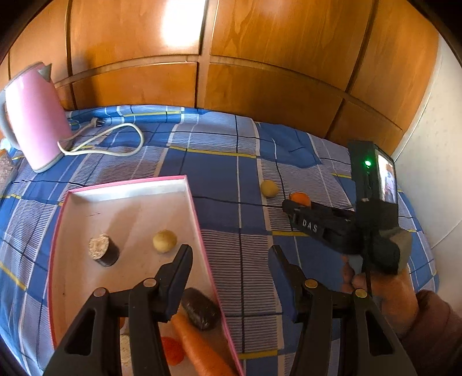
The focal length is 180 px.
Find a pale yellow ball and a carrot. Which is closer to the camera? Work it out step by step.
Pale yellow ball: at (165, 241), depth ~ 17.9 cm
Carrot: at (199, 347), depth ~ 11.2 cm
Depths: 11.2 < 17.9
Closer: carrot
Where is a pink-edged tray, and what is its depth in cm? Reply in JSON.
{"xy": [127, 200], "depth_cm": 22.1}
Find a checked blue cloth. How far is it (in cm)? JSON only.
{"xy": [231, 162], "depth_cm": 31.3}
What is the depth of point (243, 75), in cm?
33.6
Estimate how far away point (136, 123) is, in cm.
35.8
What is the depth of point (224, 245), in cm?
21.1
